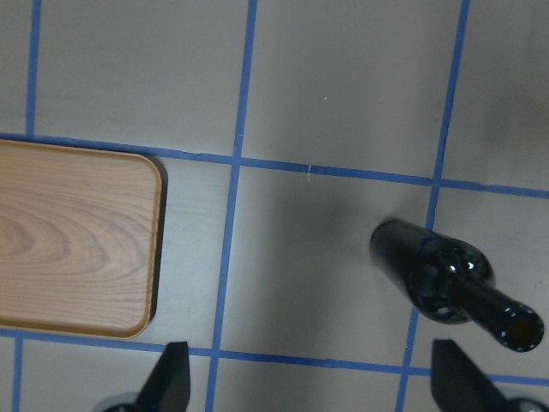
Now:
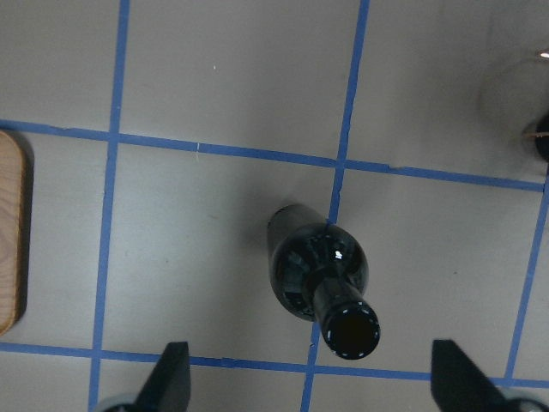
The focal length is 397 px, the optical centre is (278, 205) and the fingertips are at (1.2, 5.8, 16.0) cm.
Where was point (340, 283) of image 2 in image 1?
[488, 289]
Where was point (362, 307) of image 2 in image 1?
[526, 309]
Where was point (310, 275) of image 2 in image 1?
[456, 284]
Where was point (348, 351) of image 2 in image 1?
[522, 345]
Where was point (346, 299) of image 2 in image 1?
[507, 303]
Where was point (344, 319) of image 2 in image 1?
[515, 320]
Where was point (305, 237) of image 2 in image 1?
[436, 251]
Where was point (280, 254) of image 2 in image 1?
[417, 266]
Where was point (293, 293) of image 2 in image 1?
[432, 299]
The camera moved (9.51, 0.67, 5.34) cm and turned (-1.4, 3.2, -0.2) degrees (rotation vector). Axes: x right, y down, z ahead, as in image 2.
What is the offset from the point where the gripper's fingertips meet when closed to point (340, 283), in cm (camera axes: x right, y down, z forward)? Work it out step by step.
Same point in image 1: (488, 289)
Lens distortion: small
With the camera's turn undone = (488, 289) rotated by (1.4, -3.2, 0.2) degrees = (459, 277)
Parallax in x = 459 - 340 = 119 px
Pixels from centre = 459 - 278 = 181 px
Depth = (focal length * move right - pixels from centre * move ahead) / parallax = (397 * 9.51 - 181 * 5.34) / 119 = (3775.47 - 966.54) / 119 = 2808.93 / 119 = 23.6 cm
Right of the camera = (x - centre x) * depth / focal length = (340 - 278) * 23.6 / 397 = 3.7 cm
Down from the camera = (y - centre y) * depth / focal length = (283 - 205) * 23.6 / 397 = 4.6 cm
Offset = (right, down, depth) - fingertips = (3.7, 4.6, 23.6) - (1.2, 5.8, 16.0) = (2.5, -1.2, 7.6) cm
Between the fingers? no
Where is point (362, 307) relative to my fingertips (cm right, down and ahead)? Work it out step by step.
Same point in image 1: (526, 309)
Lens distortion: small
With the camera's turn undone = (526, 309) rotated by (1.4, -3.2, 0.2) degrees = (495, 296)
Parallax in x = 495 - 362 = 133 px
Pixels from centre = 495 - 278 = 217 px
Depth = (focal length * move right - pixels from centre * move ahead) / parallax = (397 * 9.51 - 217 * 5.34) / 133 = (3775.47 - 1158.78) / 133 = 2616.69 / 133 = 19.7 cm
Right of the camera = (x - centre x) * depth / focal length = (362 - 278) * 19.7 / 397 = 4.2 cm
Down from the camera = (y - centre y) * depth / focal length = (307 - 205) * 19.7 / 397 = 5.1 cm
Offset = (right, down, depth) - fingertips = (4.2, 5.1, 19.7) - (1.2, 5.8, 16.0) = (3.0, -0.7, 3.7) cm
Between the fingers? no
